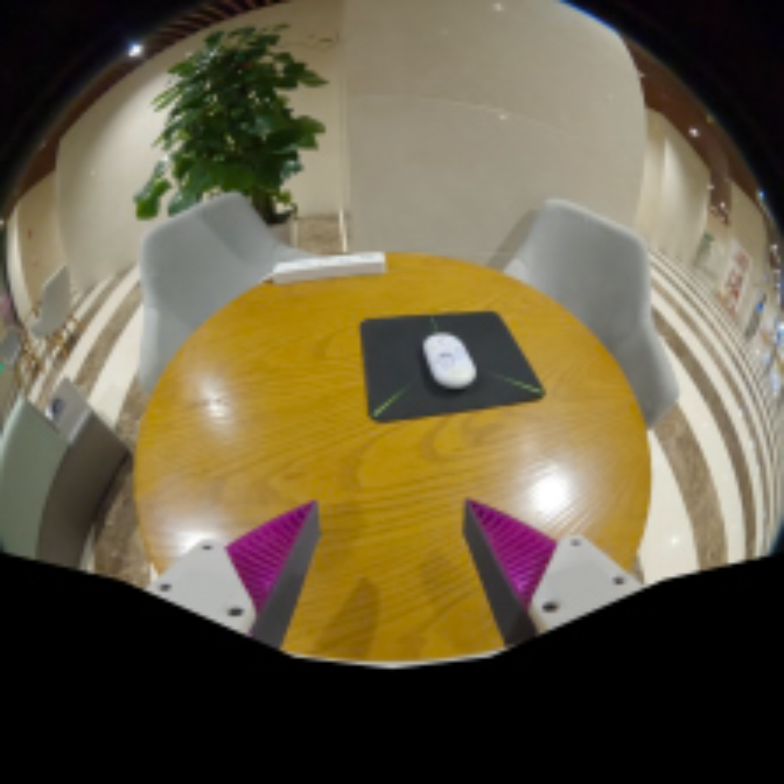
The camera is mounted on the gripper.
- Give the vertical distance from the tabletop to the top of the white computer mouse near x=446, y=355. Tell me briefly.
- It reaches 2.9 centimeters.
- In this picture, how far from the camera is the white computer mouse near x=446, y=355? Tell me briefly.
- Approximately 41.0 centimeters.
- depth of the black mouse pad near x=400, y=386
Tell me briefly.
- About 40.8 centimeters.
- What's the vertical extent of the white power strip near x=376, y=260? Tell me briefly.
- Its top is 2.8 centimeters up.
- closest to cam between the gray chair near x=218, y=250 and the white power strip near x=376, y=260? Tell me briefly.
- Closer: the white power strip
